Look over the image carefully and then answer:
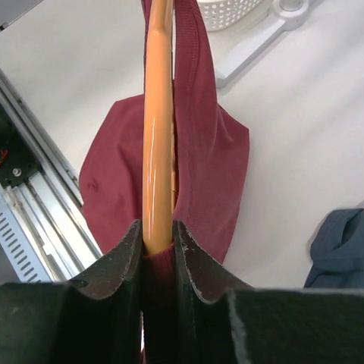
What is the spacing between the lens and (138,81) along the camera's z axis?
0.506m

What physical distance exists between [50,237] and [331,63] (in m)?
0.507

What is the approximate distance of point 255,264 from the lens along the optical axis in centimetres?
39.2

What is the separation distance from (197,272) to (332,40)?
529 millimetres

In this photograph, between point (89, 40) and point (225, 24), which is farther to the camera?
point (89, 40)

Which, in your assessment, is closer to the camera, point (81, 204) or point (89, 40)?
point (81, 204)

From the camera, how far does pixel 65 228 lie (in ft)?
1.435

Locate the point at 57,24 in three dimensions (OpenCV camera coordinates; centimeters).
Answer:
(-24.7, -31.3, 57.6)

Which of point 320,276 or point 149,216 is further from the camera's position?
point 320,276

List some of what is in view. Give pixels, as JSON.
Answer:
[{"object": "hanger", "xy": [156, 114]}]

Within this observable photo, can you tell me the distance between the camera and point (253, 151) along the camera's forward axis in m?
0.441

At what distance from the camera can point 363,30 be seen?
19.02 inches

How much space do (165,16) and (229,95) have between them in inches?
13.33

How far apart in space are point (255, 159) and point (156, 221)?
346mm

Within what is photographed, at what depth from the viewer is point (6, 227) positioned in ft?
1.472

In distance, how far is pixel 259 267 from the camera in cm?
39.0

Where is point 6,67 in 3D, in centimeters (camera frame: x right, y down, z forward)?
(-34.0, -22.4, 55.8)

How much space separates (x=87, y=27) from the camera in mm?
562
